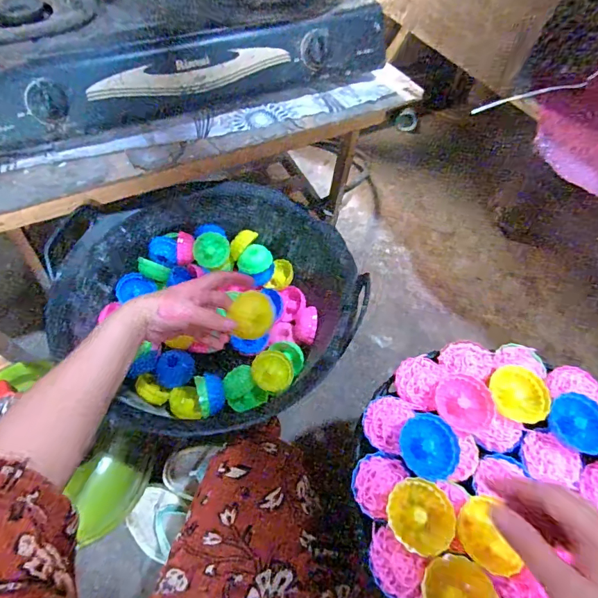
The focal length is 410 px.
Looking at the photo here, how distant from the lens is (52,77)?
513mm

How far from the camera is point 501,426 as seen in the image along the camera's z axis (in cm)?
46.0

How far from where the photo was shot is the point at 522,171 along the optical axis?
3.930 feet

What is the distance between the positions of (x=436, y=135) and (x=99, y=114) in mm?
1138

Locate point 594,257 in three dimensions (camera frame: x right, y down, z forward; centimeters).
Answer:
(70.5, -10.3, 100.8)

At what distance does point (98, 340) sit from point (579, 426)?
0.504 m

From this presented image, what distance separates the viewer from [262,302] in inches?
18.92

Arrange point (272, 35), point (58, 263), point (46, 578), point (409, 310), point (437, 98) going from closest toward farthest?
point (46, 578) < point (58, 263) < point (272, 35) < point (409, 310) < point (437, 98)

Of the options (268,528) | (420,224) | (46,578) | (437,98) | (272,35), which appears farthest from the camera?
(437,98)

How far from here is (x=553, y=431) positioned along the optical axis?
1.522ft

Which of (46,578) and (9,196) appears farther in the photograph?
(9,196)

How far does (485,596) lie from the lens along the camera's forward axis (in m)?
0.369

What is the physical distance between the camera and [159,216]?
2.203 feet

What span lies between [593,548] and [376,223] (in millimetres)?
1000

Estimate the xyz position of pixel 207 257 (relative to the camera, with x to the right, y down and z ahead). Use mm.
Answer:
(-162, -73, 703)

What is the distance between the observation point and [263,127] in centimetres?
65.1

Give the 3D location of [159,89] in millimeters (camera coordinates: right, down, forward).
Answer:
(-209, -314, 584)

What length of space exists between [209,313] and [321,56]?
484 millimetres

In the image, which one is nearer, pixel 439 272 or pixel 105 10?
pixel 105 10

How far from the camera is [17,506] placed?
28.4 cm

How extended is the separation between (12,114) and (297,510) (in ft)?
2.065

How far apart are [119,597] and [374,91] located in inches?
37.20

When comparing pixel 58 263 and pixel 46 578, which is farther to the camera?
pixel 58 263
